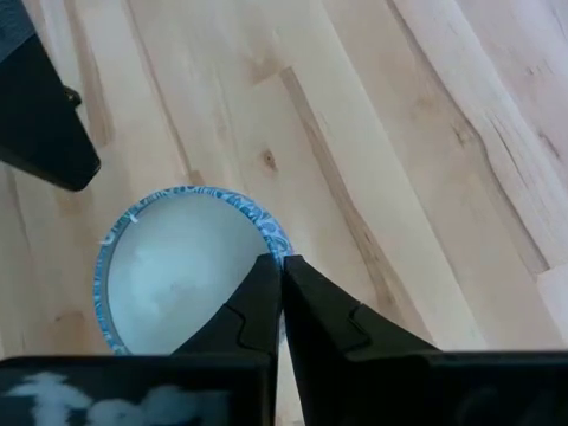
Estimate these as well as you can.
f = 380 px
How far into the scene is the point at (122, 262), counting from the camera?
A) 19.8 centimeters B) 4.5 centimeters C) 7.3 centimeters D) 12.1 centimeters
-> D
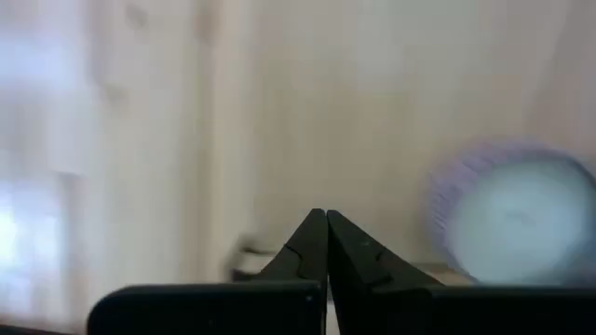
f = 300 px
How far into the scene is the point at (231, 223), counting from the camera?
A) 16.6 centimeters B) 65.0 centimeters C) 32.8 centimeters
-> C
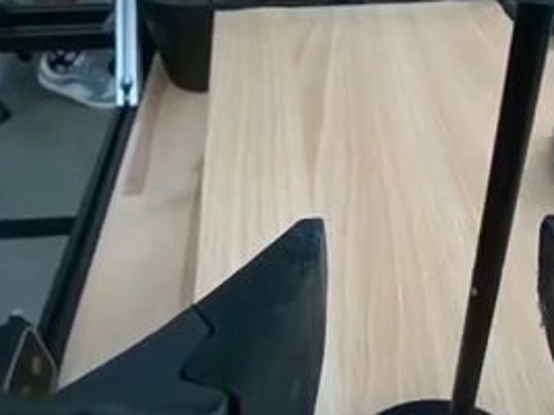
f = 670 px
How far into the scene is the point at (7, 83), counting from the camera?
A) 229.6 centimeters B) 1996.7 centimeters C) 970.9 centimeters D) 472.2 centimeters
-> A
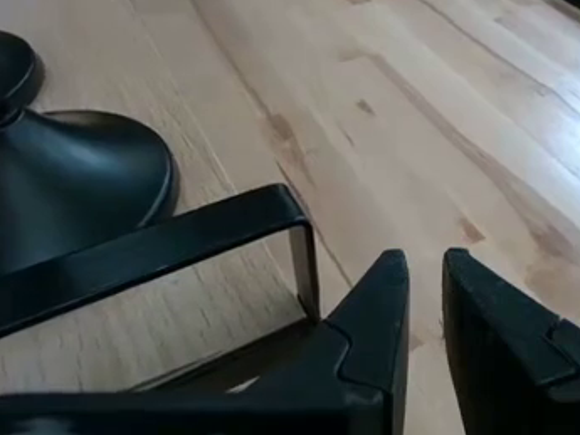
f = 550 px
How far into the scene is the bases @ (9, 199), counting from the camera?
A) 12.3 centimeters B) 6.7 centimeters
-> A
